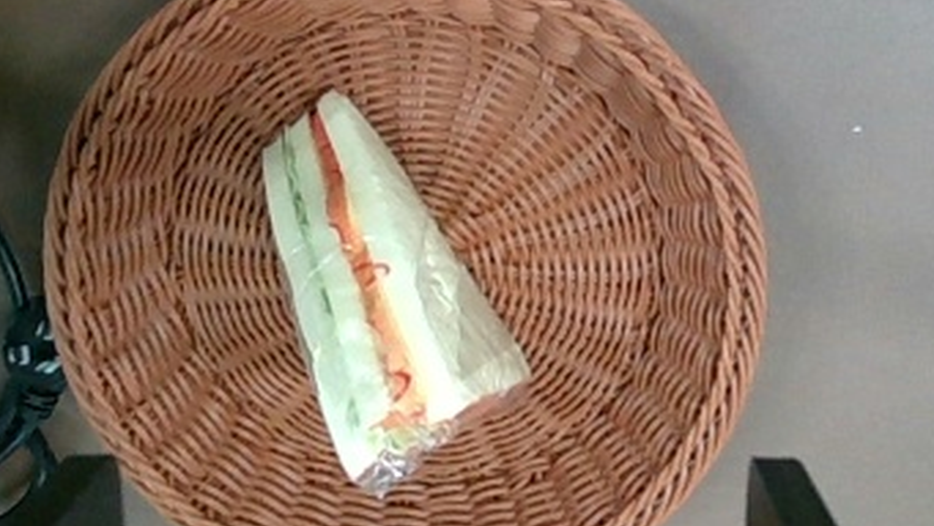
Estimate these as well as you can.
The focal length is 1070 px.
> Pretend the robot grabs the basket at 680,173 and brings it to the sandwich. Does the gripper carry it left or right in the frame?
Left
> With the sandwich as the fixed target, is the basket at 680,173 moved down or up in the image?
Down
